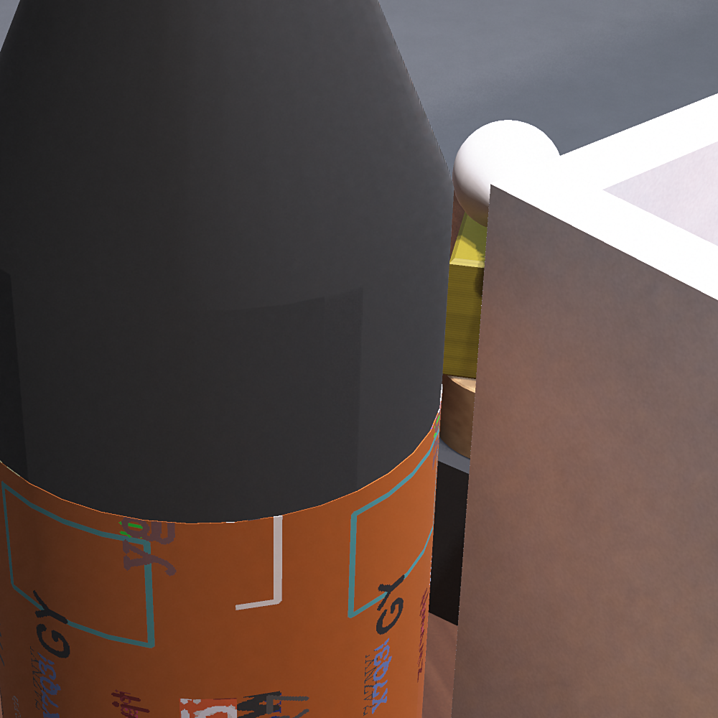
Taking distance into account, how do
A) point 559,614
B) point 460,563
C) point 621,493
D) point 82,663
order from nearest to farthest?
point 82,663 < point 621,493 < point 559,614 < point 460,563

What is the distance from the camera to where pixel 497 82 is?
8.095ft

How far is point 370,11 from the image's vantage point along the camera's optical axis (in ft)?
0.840

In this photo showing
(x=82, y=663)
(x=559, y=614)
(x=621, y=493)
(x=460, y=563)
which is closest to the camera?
(x=82, y=663)

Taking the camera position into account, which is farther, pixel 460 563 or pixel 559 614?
pixel 460 563

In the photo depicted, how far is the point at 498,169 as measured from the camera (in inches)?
16.66

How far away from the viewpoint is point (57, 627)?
11.16 inches

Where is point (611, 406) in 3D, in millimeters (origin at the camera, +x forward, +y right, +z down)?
(309, 43, 8)

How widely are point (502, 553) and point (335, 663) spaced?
68 mm

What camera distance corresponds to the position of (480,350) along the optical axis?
0.331 m

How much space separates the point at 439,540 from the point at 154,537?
0.206 metres

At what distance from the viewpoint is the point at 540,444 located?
0.327 meters

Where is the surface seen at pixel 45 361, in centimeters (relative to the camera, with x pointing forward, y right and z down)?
(25.6, -4.4, 0.0)

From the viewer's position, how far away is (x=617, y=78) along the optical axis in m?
2.490

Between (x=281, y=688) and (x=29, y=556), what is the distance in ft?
0.145

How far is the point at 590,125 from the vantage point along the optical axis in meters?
2.362

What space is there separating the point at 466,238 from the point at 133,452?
193mm

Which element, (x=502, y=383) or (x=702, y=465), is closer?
(x=702, y=465)

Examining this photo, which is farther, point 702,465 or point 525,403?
point 525,403

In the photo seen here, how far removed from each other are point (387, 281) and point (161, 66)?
4.4cm

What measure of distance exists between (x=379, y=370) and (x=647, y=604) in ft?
0.278

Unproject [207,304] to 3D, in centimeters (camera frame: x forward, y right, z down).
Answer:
(24.5, -2.0, -0.7)

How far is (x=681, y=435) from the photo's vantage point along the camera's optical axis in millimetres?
299
